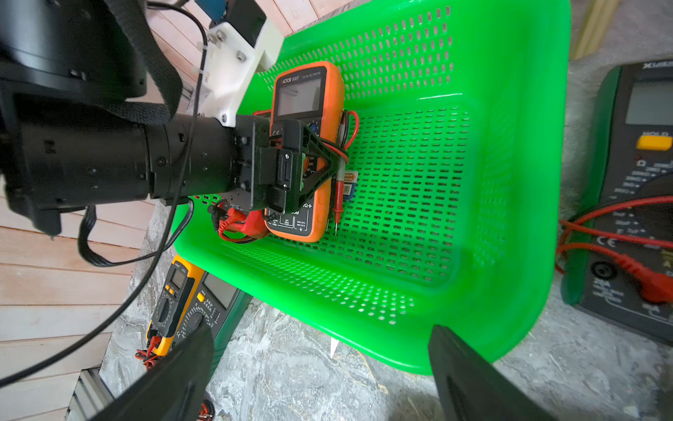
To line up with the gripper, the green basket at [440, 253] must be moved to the left in this image.
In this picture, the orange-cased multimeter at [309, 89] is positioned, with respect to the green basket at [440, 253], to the left.
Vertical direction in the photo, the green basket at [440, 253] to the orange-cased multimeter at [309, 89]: up.
